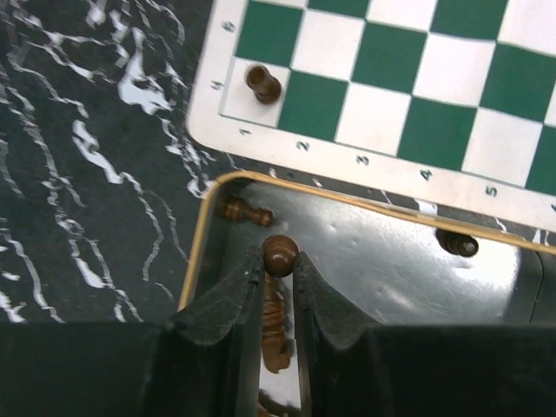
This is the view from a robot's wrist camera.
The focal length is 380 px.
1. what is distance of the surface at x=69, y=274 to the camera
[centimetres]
26.2 centimetres
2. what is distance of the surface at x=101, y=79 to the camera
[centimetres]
25.3 centimetres
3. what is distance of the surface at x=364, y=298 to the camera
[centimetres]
22.3 centimetres
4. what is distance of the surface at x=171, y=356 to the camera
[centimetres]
3.8 centimetres
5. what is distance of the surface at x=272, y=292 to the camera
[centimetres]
22.0 centimetres
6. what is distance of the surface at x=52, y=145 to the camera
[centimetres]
26.1 centimetres
